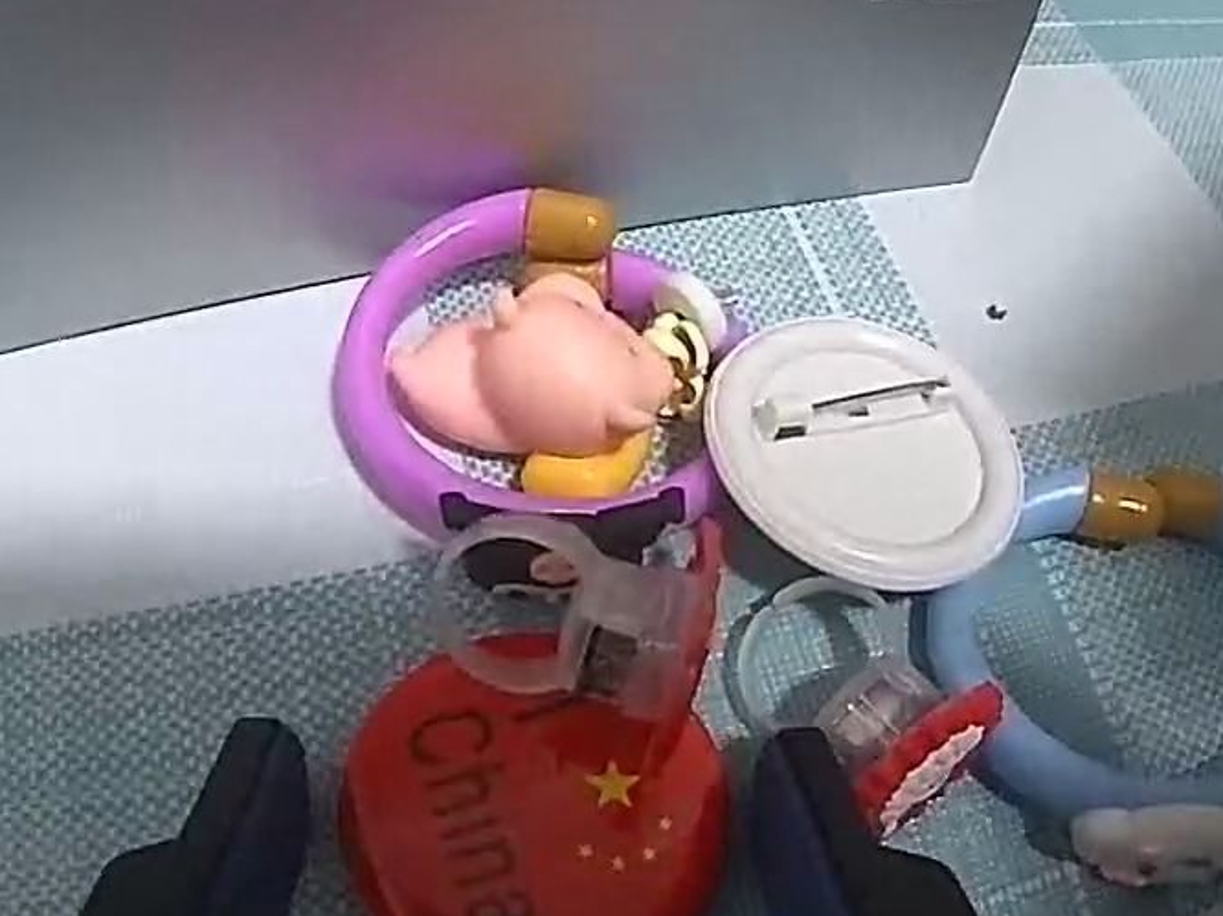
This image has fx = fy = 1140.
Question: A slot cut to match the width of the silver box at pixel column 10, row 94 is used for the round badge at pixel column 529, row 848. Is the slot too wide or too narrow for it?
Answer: too wide

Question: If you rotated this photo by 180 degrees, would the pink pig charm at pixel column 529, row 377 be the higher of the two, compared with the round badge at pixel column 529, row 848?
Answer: no

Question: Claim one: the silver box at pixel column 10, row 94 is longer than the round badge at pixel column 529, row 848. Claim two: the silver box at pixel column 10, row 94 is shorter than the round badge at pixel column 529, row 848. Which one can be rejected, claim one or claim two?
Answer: claim two

